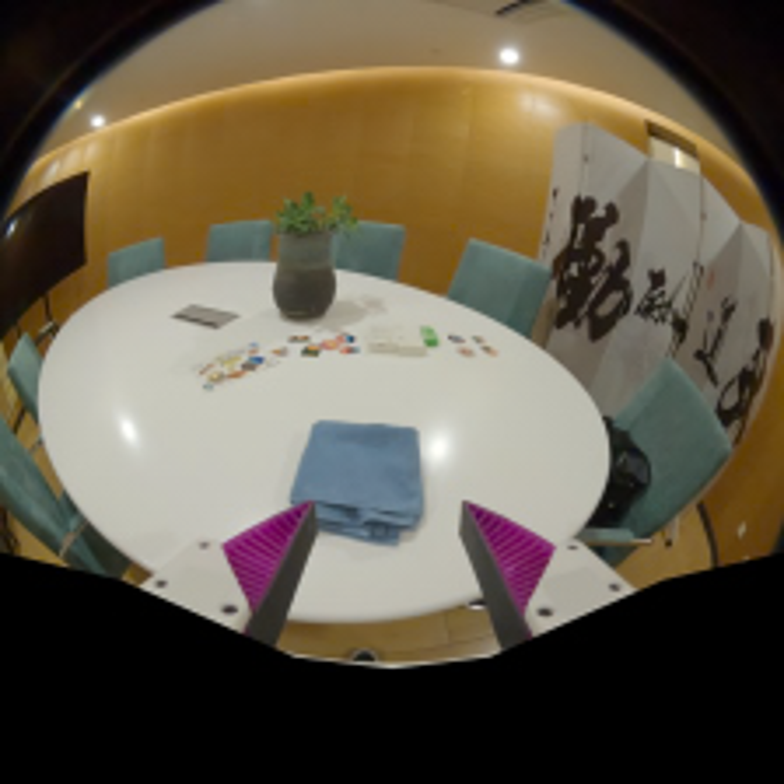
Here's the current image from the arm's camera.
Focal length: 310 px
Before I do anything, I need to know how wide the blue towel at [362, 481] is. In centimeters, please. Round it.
I'd say 19 centimeters.

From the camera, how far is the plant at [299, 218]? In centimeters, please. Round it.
It's roughly 70 centimeters from the lens.

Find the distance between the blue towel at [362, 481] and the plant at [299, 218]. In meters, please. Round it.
Close to 0.69 meters.

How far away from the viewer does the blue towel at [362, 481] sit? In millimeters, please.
It's roughly 431 millimeters from the lens.

